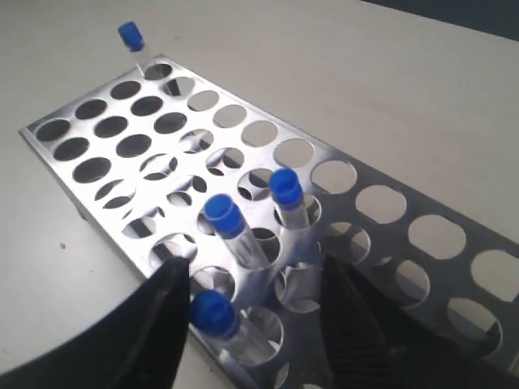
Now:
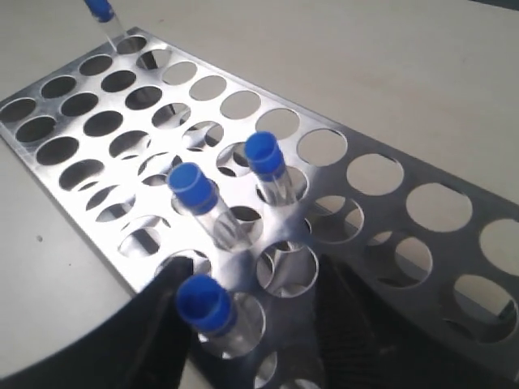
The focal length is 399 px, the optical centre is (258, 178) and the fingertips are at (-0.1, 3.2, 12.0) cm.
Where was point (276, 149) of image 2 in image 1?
[297, 184]
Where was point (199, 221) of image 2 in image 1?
[226, 243]
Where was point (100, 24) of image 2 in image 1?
[132, 53]
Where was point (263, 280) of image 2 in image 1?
[279, 296]
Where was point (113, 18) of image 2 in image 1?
[143, 48]
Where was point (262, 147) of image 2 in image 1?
[284, 181]
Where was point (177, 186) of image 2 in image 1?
[211, 215]
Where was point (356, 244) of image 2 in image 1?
[365, 265]
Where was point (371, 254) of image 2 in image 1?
[376, 274]
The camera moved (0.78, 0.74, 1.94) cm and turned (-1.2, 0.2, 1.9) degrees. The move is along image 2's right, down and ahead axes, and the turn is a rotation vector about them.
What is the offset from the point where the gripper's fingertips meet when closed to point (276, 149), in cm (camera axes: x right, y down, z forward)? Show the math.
Same point in image 1: (297, 184)
Lens distortion: small
With the camera's turn undone = (297, 184) rotated by (1.2, -0.2, -1.9) degrees = (296, 174)
Parallax in y = 174 - 149 = 25 px
Pixels from centre = 174 - 178 = -4 px
Depth = (focal length · move down - pixels from centre · move ahead) / parallax = (399 · 0.74 - (-4) · 1.94) / 25 = (295.26 - (-7.76)) / 25 = 303.02 / 25 = 12.1 cm
Right of the camera = (x - centre x) · depth / focal length = (276 - 258) · 12.1 / 399 = 0.5 cm
Down from the camera = (y - centre y) · depth / focal length = (149 - 178) · 12.1 / 399 = -0.9 cm
From the fingertips = (right, down, depth) - fingertips = (0.5, -0.9, 12.1) - (-0.1, 3.2, 12.0) = (0.6, -4.1, 0.1) cm
Between the fingers? no
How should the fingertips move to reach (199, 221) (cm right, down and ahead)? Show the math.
Same point in image 1: (226, 243)
Lens distortion: small
With the camera's turn undone = (226, 243) rotated by (1.2, -0.2, -1.9) degrees = (227, 236)
Parallax in x = 227 - 199 = 28 px
Pixels from centre = 227 - 258 = -31 px
Depth = (focal length · move right - pixels from centre · move ahead) / parallax = (399 · 0.78 - (-31) · 1.94) / 28 = (311.22 - (-60.14)) / 28 = 371.36 / 28 = 13.3 cm
Right of the camera = (x - centre x) · depth / focal length = (199 - 258) · 13.3 / 399 = -2.0 cm
Down from the camera = (y - centre y) · depth / focal length = (221 - 178) · 13.3 / 399 = 1.4 cm
From the fingertips = (right, down, depth) - fingertips = (-2.0, 1.4, 13.3) - (-0.1, 3.2, 12.0) = (-1.9, -1.8, 1.3) cm
Between the fingers? no
